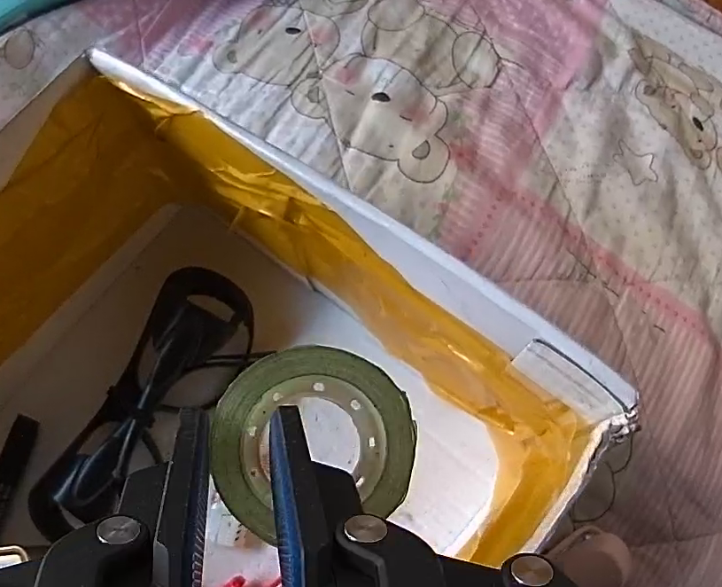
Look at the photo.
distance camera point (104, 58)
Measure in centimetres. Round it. Estimated at 18 centimetres.
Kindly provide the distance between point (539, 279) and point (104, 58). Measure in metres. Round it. About 0.22 metres, straight-line.
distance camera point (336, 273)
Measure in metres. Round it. Its depth is about 0.22 metres.
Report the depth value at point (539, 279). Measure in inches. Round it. 10 inches from the camera.
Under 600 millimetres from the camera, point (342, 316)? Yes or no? yes
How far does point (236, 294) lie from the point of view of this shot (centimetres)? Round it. The camera is 24 centimetres from point (236, 294).
